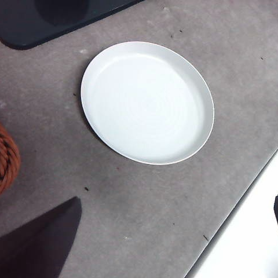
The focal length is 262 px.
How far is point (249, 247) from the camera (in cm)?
35.6
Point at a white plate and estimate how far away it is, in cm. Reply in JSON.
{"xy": [146, 101], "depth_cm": 37.2}
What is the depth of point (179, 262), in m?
0.316
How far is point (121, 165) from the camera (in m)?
0.330
